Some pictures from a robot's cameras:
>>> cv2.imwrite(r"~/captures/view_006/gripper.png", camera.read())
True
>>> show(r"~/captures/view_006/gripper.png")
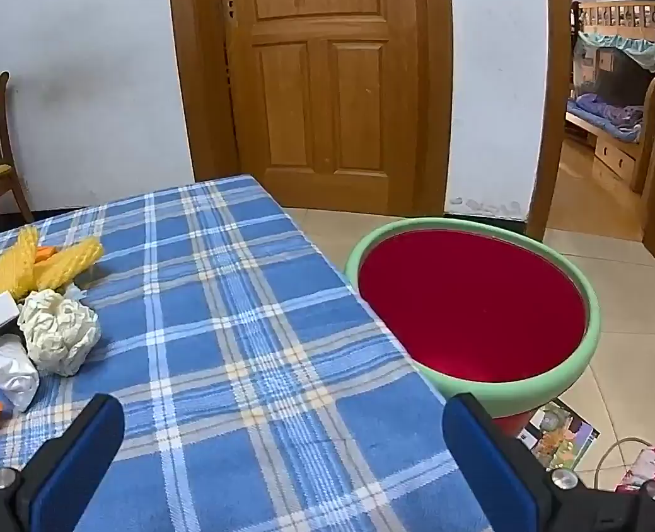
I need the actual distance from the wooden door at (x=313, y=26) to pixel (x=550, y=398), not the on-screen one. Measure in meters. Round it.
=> 1.51 m
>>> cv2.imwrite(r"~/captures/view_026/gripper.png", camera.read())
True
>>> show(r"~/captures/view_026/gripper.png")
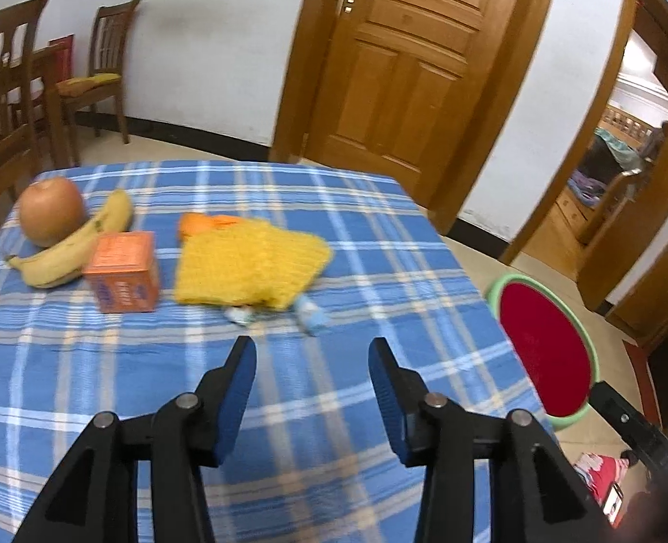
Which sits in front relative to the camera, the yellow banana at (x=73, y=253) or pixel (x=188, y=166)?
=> the yellow banana at (x=73, y=253)
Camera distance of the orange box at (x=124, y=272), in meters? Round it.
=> 0.16 m
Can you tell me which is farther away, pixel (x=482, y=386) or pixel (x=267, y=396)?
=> pixel (x=482, y=386)
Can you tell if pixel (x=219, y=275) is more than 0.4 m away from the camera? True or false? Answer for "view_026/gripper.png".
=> false
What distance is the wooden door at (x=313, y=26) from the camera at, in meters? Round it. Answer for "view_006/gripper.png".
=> 1.32 m
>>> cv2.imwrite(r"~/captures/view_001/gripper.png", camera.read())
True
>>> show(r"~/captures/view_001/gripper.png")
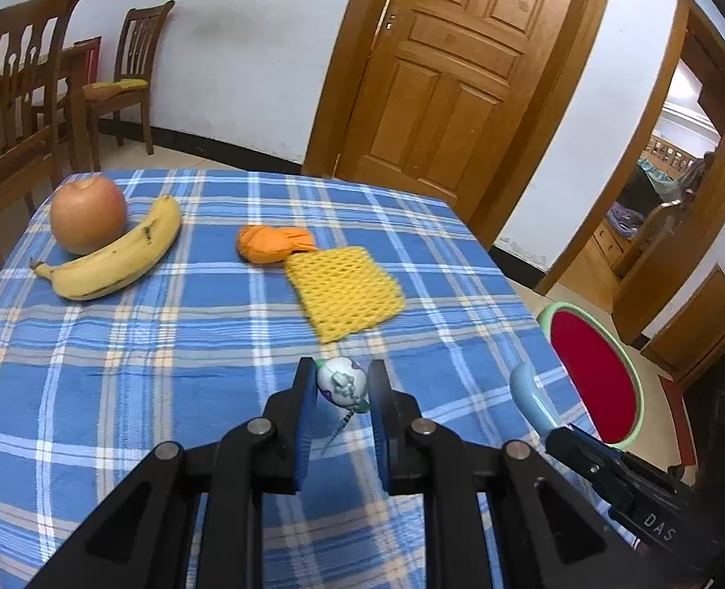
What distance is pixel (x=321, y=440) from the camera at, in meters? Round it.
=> 0.17 m
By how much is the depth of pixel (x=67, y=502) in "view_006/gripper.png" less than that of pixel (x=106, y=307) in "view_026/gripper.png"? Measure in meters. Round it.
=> 0.11 m
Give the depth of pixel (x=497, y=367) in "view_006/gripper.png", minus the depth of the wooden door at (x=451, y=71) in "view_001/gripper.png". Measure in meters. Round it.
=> -0.64 m
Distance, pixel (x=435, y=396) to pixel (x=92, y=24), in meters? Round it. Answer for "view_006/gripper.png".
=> 1.73 m
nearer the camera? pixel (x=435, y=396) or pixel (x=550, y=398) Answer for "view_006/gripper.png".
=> pixel (x=435, y=396)
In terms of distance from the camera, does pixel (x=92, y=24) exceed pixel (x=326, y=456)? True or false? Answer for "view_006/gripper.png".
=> true
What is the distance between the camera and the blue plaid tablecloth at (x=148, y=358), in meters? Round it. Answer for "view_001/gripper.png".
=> 0.16 m
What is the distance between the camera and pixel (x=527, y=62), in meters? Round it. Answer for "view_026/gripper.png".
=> 0.79 m
